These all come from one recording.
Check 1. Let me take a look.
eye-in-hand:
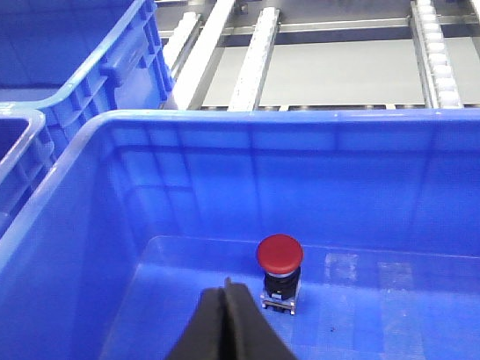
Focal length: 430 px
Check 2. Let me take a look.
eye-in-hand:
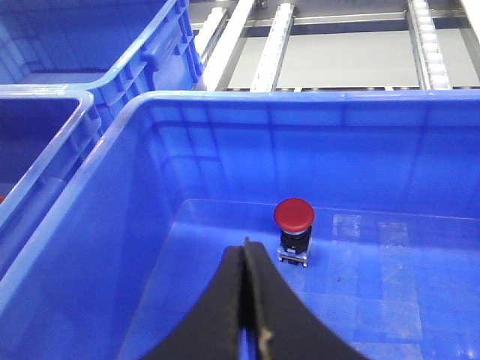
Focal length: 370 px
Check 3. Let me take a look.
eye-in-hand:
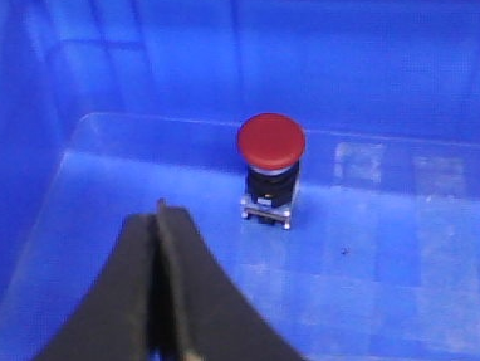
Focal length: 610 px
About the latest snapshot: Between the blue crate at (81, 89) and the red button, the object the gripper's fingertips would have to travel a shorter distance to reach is the red button.
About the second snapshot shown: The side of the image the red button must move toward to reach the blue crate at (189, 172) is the left.
